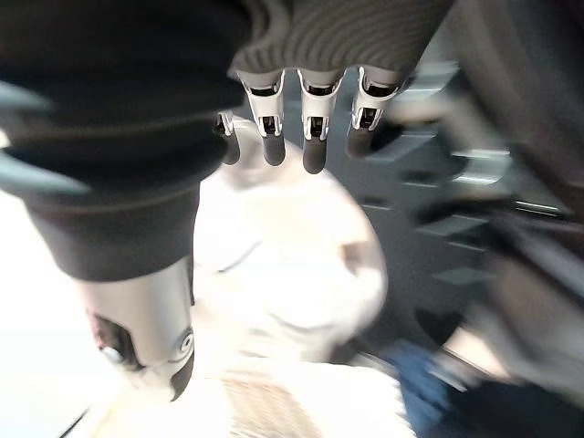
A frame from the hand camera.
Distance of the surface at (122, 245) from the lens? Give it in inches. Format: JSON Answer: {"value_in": 2.5}
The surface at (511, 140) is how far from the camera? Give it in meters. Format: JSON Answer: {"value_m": 0.189}
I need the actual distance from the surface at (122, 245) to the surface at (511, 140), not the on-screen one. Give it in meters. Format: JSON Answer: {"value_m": 0.235}
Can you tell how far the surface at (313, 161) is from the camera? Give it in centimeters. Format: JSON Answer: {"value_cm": 17.0}
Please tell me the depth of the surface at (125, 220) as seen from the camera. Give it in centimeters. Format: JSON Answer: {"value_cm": 6.0}
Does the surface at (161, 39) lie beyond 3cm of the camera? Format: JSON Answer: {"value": true}
